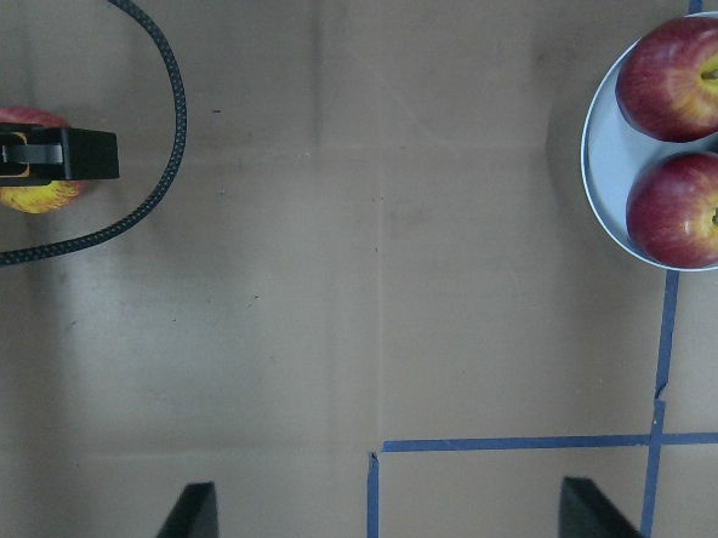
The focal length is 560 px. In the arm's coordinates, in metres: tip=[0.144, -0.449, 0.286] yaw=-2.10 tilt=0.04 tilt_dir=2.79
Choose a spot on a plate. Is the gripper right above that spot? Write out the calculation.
Plate: pixel (616, 152)
Where the gripper would land: (357, 318)
Error right in the picture ≈ 0.195 m
Error up in the picture ≈ 0.124 m
Picture right, in the arm's axes = (cos(yaw), sin(yaw)) = (cos(-2.10), sin(-2.10)) = (-0.505, -0.863)
Picture up, in the arm's axes = (-sin(yaw), cos(yaw)) = (0.863, -0.505)
Move = error right × picture right + error up × picture up = 0.195 × (-0.505, -0.863) + 0.124 × (0.863, -0.505) = (0.009, -0.231) m
Target = tip + move = (0.144, -0.449) + (0.009, -0.231) = (0.153, -0.680) m
Distance to move = √(0.009² + (-0.231)²) = 0.231 m
Lined up (within 0.02 m)? 0.231 ≥ 0.02, so no
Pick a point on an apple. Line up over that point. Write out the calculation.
Apple: pixel (673, 75)
Where the gripper would land: (357, 318)
Error right in the picture ≈ 0.199 m
Error up in the picture ≈ 0.164 m
Picture right, in the arm's axes = (cos(yaw), sin(yaw)) = (cos(-2.10), sin(-2.10)) = (-0.505, -0.863)
Picture up, in the arm's axes = (-sin(yaw), cos(yaw)) = (0.863, -0.505)
Move = error right × picture right + error up × picture up = 0.199 × (-0.505, -0.863) + 0.164 × (0.863, -0.505) = (0.041, -0.255) m
Target = tip + move = (0.144, -0.449) + (0.041, -0.255) = (0.185, -0.704) m
Distance to move = √(0.041² + (-0.255)²) = 0.258 m
Lined up before the move (within 0.02 m)? 0.258 ≥ 0.02, so no
